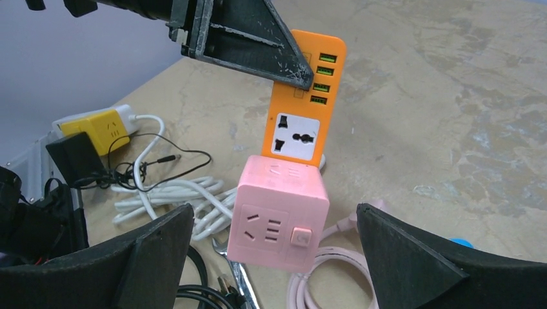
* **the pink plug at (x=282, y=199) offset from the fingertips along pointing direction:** 1.6cm.
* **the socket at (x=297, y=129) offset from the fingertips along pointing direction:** 8.3cm.
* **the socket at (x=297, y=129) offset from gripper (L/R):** 1.6cm to the right.
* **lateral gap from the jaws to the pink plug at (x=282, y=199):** 0.4cm to the right.
